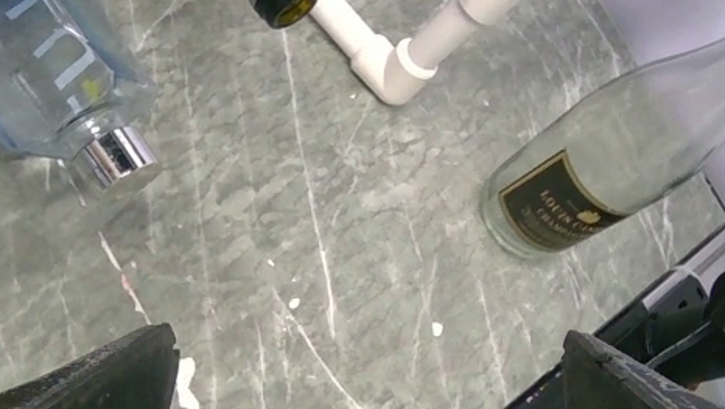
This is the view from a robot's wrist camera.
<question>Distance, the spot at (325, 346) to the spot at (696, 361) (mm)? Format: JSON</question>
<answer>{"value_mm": 304}</answer>
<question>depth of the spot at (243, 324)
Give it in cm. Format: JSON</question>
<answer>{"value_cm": 39.3}</answer>
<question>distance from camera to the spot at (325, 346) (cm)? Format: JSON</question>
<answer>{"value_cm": 41.3}</answer>
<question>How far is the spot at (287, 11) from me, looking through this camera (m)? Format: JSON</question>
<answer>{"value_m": 0.304}</answer>
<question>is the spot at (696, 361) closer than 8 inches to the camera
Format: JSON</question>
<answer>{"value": false}</answer>
